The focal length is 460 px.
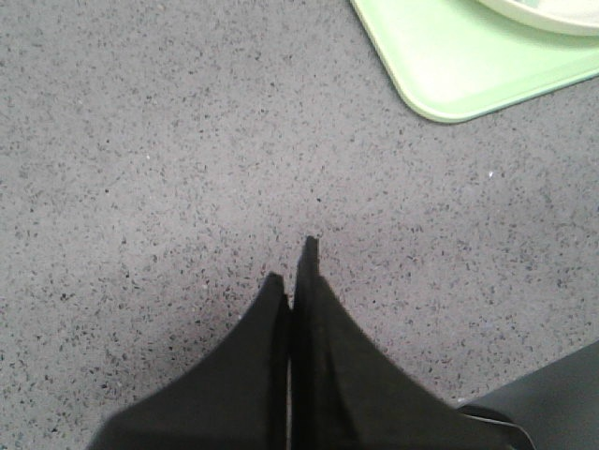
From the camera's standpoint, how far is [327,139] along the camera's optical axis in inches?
11.56

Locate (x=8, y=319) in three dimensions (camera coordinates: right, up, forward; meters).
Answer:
(-0.151, -0.060, 0.240)

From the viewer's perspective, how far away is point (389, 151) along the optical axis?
293mm

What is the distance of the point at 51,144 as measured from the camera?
27.8 centimetres

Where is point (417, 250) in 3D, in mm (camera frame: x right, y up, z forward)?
(69, -27, 270)

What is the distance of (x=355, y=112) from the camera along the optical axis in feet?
0.991

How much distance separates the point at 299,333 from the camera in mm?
107

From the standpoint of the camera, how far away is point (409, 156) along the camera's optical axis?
11.53 inches

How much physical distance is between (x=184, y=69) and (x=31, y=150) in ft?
0.345

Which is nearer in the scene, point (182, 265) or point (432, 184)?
point (182, 265)

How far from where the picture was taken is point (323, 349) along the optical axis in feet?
0.271

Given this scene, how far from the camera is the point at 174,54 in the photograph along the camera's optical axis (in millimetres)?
308

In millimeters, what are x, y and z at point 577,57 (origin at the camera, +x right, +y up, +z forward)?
(197, 104, 328)

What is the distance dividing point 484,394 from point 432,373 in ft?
0.092

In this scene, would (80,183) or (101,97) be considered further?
(101,97)

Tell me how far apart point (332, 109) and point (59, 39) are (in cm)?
18.6

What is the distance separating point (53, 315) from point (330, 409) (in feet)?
0.726

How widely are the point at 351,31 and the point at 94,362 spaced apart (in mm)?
262

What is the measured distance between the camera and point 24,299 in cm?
24.4

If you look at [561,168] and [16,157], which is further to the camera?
[561,168]

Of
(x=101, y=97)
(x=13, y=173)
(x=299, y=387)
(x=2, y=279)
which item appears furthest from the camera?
(x=101, y=97)

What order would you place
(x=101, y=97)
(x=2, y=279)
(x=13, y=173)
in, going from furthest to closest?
(x=101, y=97) → (x=13, y=173) → (x=2, y=279)
